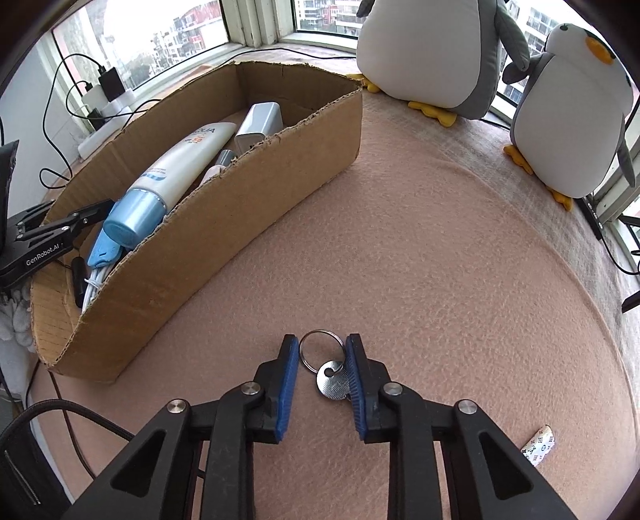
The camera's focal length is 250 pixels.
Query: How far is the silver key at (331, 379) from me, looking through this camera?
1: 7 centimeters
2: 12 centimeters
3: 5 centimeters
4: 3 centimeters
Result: 2
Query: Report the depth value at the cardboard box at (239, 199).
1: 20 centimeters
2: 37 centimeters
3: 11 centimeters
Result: 3
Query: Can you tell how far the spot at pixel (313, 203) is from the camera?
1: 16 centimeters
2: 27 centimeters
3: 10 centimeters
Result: 1
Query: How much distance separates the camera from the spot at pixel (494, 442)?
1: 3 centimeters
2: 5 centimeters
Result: 2
